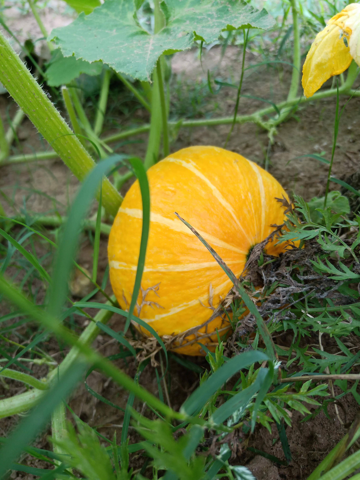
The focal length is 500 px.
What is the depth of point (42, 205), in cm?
86.7
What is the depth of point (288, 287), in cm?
49.7
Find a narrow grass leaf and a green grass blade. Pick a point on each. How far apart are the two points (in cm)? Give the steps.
Narrow grass leaf: at (144, 232), depth ~ 36.8 cm
Green grass blade: at (74, 233), depth ~ 30.0 cm
Offset in the image plane ~ 3.7 cm
Depth offset = 36.8 - 30.0 = 6.8 cm
Straight-line distance = sqrt(offset in the image plane**2 + depth offset**2) = sqrt(3.7**2 + 6.8**2) = 7.7 cm
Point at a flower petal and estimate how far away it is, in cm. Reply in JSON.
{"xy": [325, 59], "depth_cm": 48.0}
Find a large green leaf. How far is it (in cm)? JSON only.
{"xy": [68, 68], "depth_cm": 77.9}
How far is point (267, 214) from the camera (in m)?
0.598
